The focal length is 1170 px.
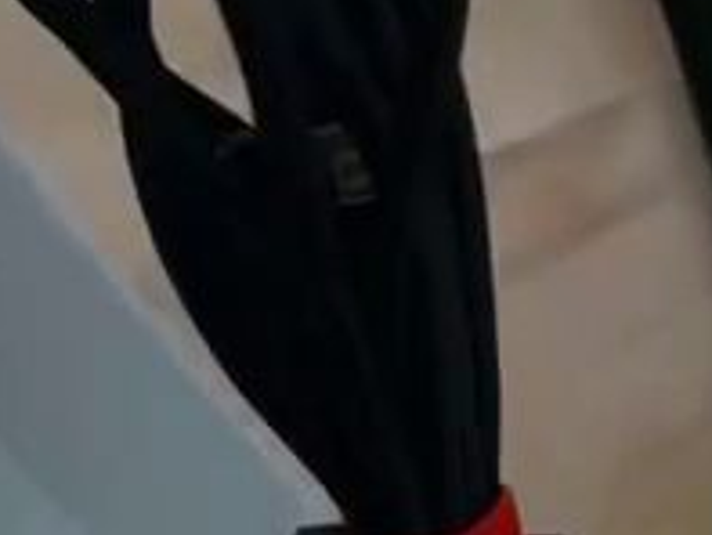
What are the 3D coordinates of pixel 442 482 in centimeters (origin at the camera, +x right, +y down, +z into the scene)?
(0.7, 1.8, 9.6)

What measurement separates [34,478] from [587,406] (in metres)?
0.24

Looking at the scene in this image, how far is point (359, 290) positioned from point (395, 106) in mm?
15

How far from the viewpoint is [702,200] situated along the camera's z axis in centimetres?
52.8

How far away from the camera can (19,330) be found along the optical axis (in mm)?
244

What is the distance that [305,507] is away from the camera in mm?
234

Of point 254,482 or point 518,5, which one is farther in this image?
point 518,5

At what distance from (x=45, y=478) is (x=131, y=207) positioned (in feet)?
0.26

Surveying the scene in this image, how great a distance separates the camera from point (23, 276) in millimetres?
234

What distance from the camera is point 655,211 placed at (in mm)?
501

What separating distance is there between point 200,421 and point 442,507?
0.14 metres

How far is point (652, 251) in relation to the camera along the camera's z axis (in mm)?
493

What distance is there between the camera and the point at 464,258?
10.0cm

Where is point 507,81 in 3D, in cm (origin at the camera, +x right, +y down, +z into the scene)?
(5.6, -6.8, 44.6)

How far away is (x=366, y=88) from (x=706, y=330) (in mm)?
442

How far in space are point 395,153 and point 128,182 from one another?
225 mm

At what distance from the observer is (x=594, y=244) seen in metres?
0.47

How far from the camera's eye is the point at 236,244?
0.10 m

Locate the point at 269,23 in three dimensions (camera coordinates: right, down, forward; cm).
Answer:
(-0.7, -1.9, 9.6)
